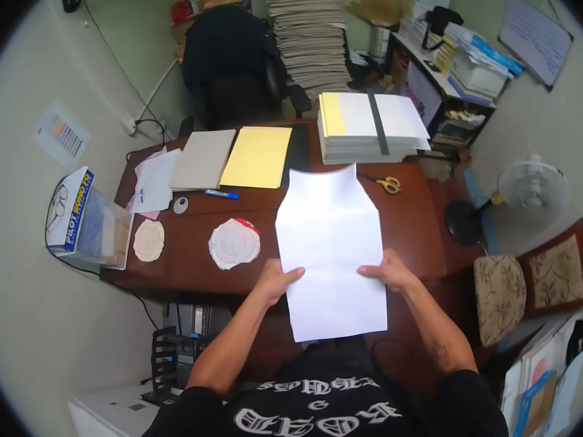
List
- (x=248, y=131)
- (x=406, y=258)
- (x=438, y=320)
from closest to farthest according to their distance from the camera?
(x=438, y=320) → (x=406, y=258) → (x=248, y=131)

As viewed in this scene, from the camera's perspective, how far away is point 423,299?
0.355 m

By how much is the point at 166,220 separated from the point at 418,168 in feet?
3.214

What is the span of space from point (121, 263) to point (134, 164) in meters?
0.515

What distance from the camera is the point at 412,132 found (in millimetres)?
595

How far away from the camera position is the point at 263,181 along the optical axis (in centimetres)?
73.9

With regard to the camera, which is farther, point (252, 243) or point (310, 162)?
point (310, 162)

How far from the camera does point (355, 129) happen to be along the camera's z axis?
607 mm

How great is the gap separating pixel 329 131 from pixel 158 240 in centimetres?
69.5

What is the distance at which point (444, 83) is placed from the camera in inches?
39.21

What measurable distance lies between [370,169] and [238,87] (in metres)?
1.020

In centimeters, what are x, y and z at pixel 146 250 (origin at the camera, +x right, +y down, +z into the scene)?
(-53.8, 11.4, 69.7)

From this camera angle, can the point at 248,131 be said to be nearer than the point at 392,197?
No

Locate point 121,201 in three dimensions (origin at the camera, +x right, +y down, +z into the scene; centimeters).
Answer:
(-78.4, -8.3, 80.7)

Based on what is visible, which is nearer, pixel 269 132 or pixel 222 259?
pixel 222 259

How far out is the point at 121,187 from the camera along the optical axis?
33.34 inches

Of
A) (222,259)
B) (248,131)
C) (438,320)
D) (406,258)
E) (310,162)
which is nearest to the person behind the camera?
(438,320)

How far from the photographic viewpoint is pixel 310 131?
0.819m

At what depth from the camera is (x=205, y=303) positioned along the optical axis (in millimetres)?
957

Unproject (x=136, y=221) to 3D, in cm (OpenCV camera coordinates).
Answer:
(-65.2, 1.2, 77.4)

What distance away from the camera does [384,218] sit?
63.3 cm

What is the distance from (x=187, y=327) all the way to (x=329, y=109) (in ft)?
3.710

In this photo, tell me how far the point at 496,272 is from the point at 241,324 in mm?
1224
